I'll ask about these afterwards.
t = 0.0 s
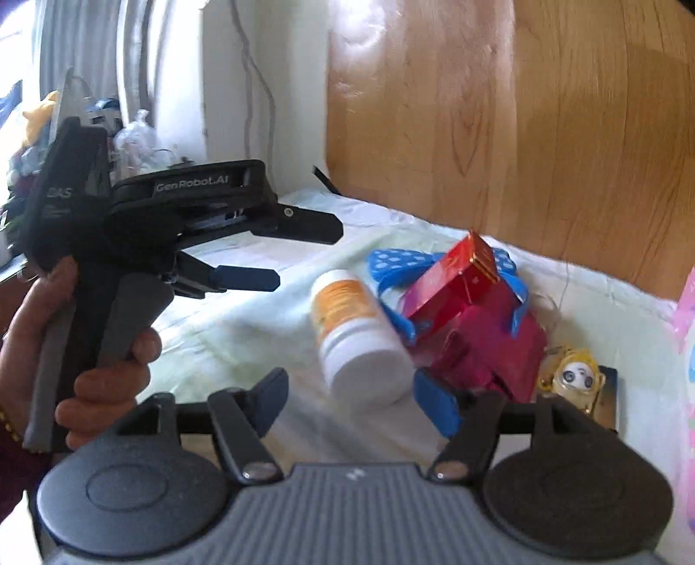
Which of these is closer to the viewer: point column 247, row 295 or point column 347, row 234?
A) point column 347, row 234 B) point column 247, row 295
B) point column 247, row 295
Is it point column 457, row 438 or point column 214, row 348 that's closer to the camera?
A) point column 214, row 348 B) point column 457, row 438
B) point column 457, row 438
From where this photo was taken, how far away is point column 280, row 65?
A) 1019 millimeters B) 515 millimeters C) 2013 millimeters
B) 515 millimeters
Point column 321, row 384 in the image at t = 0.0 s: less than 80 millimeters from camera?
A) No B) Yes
A) No
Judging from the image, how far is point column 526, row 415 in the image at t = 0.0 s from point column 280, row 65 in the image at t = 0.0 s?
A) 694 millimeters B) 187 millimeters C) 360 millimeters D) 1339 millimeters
A) 694 millimeters
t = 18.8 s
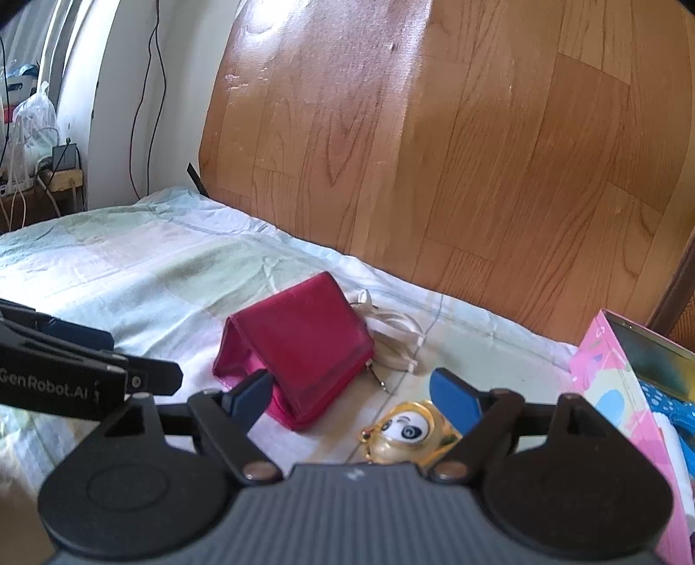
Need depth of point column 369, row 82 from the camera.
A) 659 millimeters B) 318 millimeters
B) 318 millimeters
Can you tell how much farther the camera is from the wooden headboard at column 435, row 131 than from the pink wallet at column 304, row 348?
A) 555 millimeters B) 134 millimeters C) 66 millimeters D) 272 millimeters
B) 134 millimeters
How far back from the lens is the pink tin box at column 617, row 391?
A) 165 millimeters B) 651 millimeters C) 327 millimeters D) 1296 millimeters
A) 165 millimeters
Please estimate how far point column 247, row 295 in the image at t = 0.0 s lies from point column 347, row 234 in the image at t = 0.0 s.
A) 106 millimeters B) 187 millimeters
B) 187 millimeters
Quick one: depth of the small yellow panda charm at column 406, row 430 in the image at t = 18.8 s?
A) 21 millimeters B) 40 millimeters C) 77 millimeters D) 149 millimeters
D) 149 millimeters
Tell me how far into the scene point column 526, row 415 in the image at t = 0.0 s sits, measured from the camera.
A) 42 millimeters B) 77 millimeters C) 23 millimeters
B) 77 millimeters
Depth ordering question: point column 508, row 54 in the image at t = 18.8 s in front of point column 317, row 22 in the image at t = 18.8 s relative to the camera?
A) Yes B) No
A) Yes
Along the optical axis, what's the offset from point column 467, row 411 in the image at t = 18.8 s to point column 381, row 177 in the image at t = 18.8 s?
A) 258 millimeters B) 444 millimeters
A) 258 millimeters
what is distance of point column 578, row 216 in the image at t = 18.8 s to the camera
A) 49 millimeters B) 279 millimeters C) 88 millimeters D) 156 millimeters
B) 279 millimeters
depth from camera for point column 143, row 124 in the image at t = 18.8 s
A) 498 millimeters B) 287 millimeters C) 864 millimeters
A) 498 millimeters
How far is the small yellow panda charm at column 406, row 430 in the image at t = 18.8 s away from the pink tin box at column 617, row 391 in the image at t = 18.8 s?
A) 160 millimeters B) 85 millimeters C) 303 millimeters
A) 160 millimeters
